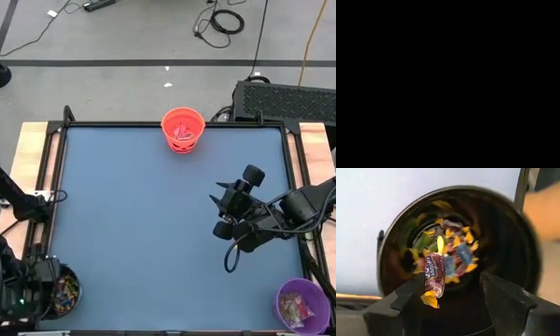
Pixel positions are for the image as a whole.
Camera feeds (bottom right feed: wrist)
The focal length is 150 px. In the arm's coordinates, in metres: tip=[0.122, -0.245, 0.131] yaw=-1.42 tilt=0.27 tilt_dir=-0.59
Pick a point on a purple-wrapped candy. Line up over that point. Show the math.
Purple-wrapped candy: pixel (433, 276)
Going straight down, the gripper lands at: (431, 254)
Offset right in the image ~ -0.014 m
Offset up in the image ~ 0.005 m (as if seen from straight overhead; perspective puts the point's pixel below the landing spot)
Image right, in the arm's axes = (cos(yaw), sin(yaw)) = (cos(-1.42), sin(-1.42)) = (0.150, -0.989)
Image up, in the arm's axes = (-sin(yaw), cos(yaw)) = (0.989, 0.150)
Move = offset right * image right + offset up * image up = -0.014 * (0.150, -0.989) + 0.005 * (0.989, 0.150) = (0.003, 0.015) m
New position = tip + move = (0.122, -0.245) + (0.003, 0.015) = (0.125, -0.230) m
Distance to move = sqrt(0.003**2 + 0.015**2) = 0.015 m
Lined up to begin with (within 0.02 m)? 0.015 < 0.02, so yes
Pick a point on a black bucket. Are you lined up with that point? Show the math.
Black bucket: pixel (512, 252)
Going straight down, the gripper lands at: (431, 254)
Offset right in the image ~ 0.087 m
Offset up in the image ~ 0.010 m
Image right, in the arm's axes = (cos(yaw), sin(yaw)) = (cos(-1.42), sin(-1.42)) = (0.150, -0.989)
Image up, in the arm's axes = (-sin(yaw), cos(yaw)) = (0.989, 0.150)
Move = offset right * image right + offset up * image up = 0.087 * (0.150, -0.989) + 0.010 * (0.989, 0.150) = (0.023, -0.085) m
New position = tip + move = (0.122, -0.245) + (0.023, -0.085) = (0.145, -0.330) m
Distance to move = sqrt(0.023**2 + (-0.085)**2) = 0.088 m
Lined up (within 0.02 m)? 0.088 >= 0.02, so no
